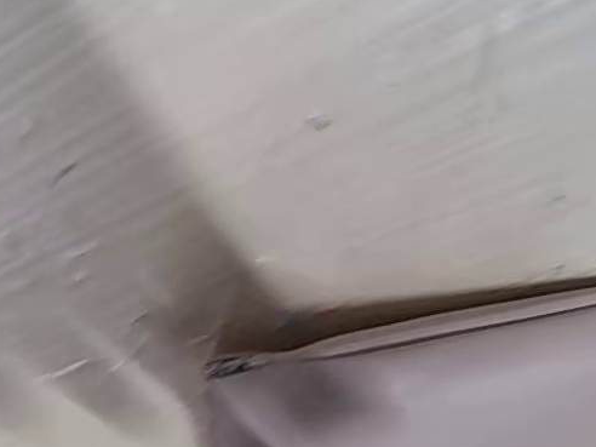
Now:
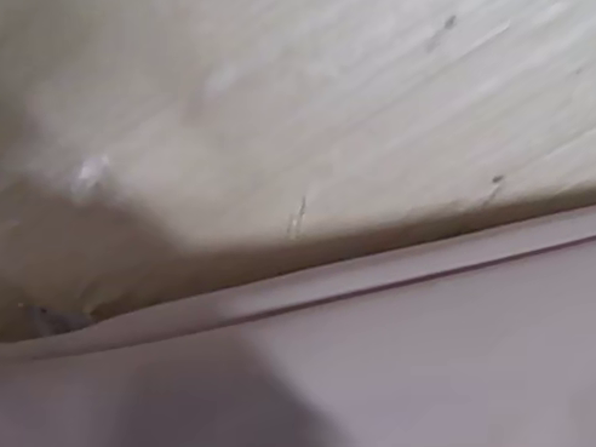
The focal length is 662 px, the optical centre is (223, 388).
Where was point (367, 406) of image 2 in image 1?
[468, 379]
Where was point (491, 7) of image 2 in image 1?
[591, 197]
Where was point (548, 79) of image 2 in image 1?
out of view
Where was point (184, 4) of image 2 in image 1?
[446, 182]
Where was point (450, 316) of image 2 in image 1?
[530, 336]
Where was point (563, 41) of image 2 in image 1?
out of view
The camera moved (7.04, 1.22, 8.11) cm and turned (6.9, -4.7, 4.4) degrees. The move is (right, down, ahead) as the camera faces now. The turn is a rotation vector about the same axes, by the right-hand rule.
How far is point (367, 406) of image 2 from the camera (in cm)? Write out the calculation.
In image 1: (468, 379)
Lens distortion: small
Without the rotation = (468, 379) rotated by (-6.9, 4.7, -4.4) degrees = (535, 438)
Disparity in x = 535 - 367 = 168 px
Pixels from centre = 535 - 223 = 312 px
Depth = (focal length * move right - pixels from centre * move ahead) / disparity = (662 * 7.04 - 312 * 8.11) / 168 = (4660.48 - 2530.32) / 168 = 2130.16 / 168 = 12.7 cm
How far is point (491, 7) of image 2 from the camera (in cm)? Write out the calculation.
In image 1: (591, 197)
Lens distortion: small
Without the rotation = (591, 197) rotated by (-6.9, 4.7, -4.4) degrees = (640, 244)
Disparity in y = 244 - 7 = 237 px
Pixels from centre = 244 - 388 = -144 px
Depth = (focal length * move down - pixels from centre * move ahead) / disparity = (662 * 1.22 - (-144) * 8.11) / 237 = (807.64 - (-1167.84)) / 237 = 1975.48 / 237 = 8.3 cm
